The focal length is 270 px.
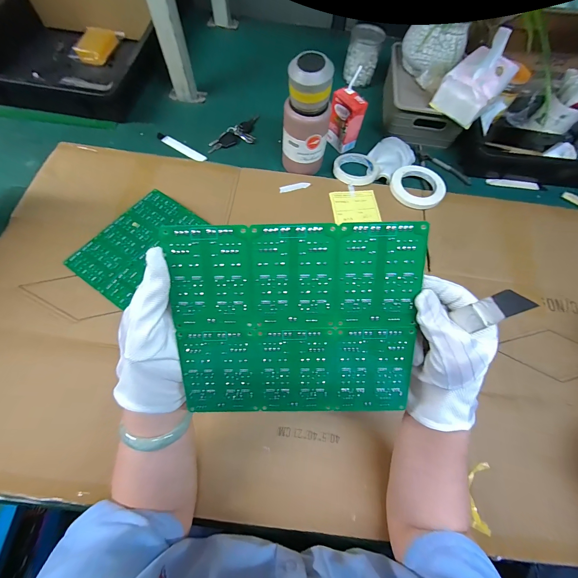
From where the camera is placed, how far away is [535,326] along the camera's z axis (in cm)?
48.6

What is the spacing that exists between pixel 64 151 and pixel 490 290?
890mm

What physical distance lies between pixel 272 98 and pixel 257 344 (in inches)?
27.99

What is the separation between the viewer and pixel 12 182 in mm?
553

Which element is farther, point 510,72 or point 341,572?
point 510,72

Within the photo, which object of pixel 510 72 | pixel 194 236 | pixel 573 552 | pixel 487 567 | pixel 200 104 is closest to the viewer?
pixel 194 236

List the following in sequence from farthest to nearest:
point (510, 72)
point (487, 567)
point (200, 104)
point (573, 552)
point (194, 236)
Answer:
point (200, 104) > point (510, 72) > point (573, 552) > point (487, 567) > point (194, 236)

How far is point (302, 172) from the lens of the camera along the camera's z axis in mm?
611

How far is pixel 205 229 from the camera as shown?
21.7 centimetres

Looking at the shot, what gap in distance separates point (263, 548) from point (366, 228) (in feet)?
1.140

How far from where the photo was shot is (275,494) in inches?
14.62

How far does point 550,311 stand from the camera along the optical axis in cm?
50.2

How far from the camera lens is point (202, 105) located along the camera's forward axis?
0.681 metres

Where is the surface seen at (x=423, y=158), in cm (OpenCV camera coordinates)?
(31.0, -30.0, 63.2)

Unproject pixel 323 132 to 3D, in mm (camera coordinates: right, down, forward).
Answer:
(66, -301, 528)

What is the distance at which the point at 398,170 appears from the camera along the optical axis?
0.591 m

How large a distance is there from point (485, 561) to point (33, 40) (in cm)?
134.5

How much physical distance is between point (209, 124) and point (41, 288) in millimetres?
494

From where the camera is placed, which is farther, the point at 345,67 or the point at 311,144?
the point at 345,67

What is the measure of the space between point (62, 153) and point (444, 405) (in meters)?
0.796

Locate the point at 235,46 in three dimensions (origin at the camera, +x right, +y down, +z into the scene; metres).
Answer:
(-0.150, -0.683, 0.773)

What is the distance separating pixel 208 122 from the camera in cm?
65.8

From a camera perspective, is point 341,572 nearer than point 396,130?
Yes
